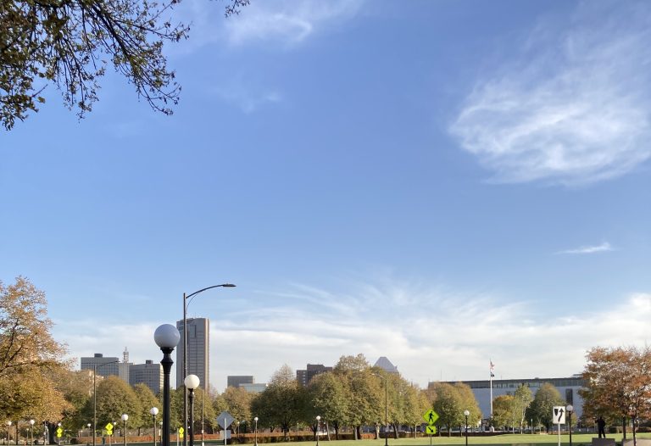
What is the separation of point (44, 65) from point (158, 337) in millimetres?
4732

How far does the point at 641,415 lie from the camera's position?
5247 cm

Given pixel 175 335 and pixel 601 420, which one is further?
pixel 601 420

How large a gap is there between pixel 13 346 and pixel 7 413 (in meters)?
3.82

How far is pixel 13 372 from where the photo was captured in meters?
40.6

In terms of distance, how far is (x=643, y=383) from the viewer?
5112 centimetres

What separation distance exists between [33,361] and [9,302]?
4.06m

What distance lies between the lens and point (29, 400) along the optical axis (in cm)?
4028

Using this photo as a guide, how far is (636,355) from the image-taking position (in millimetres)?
52906

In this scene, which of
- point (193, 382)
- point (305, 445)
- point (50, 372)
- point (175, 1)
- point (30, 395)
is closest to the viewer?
point (175, 1)

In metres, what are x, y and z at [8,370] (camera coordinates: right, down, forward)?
(-17.89, 8.36, 40.28)

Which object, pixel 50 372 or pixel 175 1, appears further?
pixel 50 372

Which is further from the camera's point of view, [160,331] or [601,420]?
[601,420]

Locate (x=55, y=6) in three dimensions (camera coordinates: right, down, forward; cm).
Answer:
(-388, -311, 1025)

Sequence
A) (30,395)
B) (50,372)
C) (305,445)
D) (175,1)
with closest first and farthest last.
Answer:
(175,1)
(30,395)
(50,372)
(305,445)

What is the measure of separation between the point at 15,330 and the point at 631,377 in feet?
137

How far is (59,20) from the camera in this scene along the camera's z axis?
10.4m

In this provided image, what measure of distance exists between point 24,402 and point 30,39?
34.7 meters

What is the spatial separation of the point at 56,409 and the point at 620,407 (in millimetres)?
38725

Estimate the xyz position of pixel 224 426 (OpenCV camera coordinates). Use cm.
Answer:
(-447, 897, 3148)

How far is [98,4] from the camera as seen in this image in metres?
10.7

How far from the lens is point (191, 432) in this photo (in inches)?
869

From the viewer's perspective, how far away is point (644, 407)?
51188 mm
